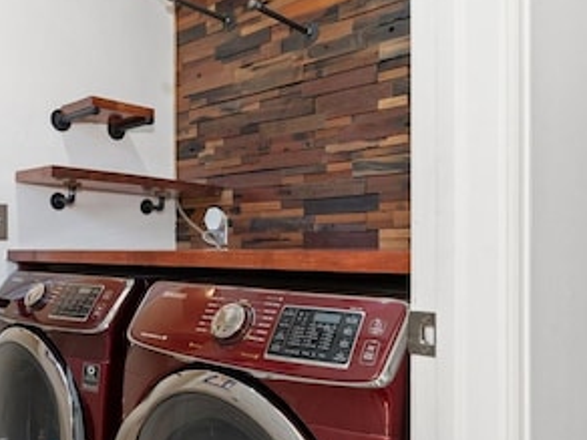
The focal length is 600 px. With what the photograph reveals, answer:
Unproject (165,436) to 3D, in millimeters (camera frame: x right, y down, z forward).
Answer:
(-269, 452, 1204)

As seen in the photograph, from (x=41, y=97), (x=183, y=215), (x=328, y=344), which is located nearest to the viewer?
(x=328, y=344)

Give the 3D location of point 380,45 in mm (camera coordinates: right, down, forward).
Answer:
(280, -587, 2127)

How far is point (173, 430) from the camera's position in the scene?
1.19m

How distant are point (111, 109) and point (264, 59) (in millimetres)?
650

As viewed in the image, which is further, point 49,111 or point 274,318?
point 49,111

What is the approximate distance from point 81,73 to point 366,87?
44.0 inches

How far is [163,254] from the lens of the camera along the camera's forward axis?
145 cm

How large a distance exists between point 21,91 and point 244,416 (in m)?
1.62

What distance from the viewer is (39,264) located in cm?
194

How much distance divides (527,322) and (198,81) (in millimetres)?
2142

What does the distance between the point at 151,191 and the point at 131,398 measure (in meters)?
1.37

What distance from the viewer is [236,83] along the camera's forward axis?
8.27 ft

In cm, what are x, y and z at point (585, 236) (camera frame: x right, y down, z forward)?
(46, 3, 103)

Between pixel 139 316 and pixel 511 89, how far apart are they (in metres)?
0.87

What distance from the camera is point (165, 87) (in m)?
2.72

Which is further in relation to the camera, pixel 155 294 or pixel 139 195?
pixel 139 195

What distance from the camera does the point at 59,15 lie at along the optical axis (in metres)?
2.27

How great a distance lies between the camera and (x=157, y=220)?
264 centimetres

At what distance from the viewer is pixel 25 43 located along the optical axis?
215 cm

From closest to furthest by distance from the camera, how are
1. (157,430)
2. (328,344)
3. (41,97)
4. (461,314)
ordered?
(461,314) < (328,344) < (157,430) < (41,97)

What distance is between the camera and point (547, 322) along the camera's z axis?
876 mm

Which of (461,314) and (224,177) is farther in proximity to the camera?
(224,177)
